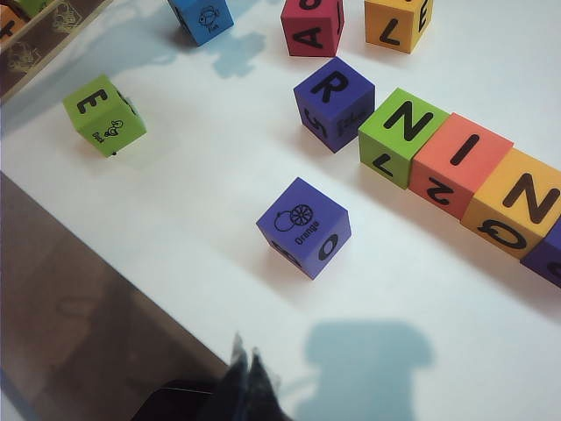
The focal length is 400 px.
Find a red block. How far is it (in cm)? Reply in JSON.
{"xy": [311, 26], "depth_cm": 40.1}
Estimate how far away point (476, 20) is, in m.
0.411
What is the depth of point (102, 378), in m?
1.131
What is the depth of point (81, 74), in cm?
50.2
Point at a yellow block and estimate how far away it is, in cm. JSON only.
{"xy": [399, 22], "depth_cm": 38.6}
